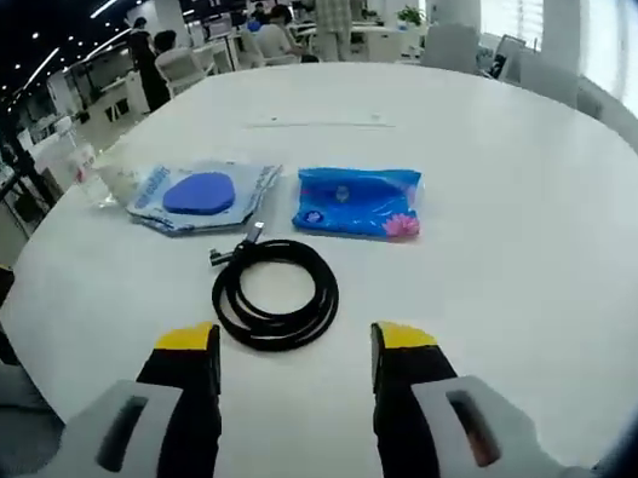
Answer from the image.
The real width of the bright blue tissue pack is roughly 7.1 centimetres.
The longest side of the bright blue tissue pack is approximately 12.7 centimetres.
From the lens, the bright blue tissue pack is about 26.6 centimetres away.
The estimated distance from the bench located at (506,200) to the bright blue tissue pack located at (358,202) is 21.3 centimetres.
